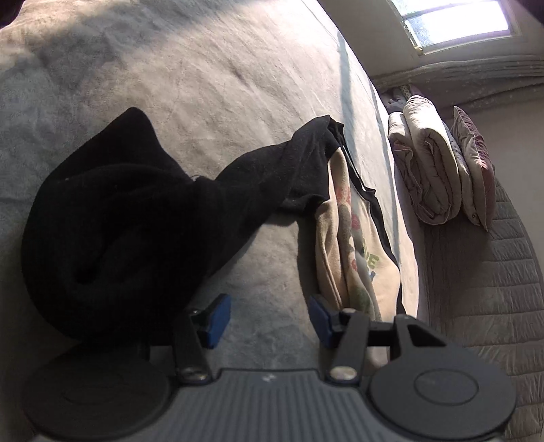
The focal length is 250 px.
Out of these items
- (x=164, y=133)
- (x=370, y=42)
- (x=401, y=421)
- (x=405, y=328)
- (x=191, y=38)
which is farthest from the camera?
(x=370, y=42)

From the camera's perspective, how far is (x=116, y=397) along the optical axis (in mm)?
48

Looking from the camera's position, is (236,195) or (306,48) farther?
(306,48)

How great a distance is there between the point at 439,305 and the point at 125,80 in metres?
1.198

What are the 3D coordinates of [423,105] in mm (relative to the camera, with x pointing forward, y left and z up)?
(1020, -817, 702)

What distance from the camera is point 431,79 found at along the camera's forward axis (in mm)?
1583

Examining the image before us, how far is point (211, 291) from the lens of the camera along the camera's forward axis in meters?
0.158

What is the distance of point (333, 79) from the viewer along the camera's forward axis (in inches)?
20.47

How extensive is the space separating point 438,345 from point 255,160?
0.584ft

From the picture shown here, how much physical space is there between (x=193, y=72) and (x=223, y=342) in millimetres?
214

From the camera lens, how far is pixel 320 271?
0.816 ft

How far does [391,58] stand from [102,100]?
8.445 feet

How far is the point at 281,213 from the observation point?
0.235 m

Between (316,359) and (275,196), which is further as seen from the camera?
(316,359)

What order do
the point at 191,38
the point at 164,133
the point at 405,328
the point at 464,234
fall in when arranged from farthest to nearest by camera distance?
the point at 464,234
the point at 191,38
the point at 164,133
the point at 405,328

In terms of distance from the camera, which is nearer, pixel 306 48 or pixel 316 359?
pixel 316 359

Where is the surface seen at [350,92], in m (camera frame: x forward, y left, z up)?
(0.619, -0.237, 0.421)

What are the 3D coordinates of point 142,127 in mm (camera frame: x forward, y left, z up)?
(117, 68, 61)

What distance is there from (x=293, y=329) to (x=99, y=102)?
0.230 m

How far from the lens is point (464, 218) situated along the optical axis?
109.4 centimetres

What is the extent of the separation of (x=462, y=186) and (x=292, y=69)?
1052mm

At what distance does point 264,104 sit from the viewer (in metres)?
0.250

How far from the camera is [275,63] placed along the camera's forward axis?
0.975ft
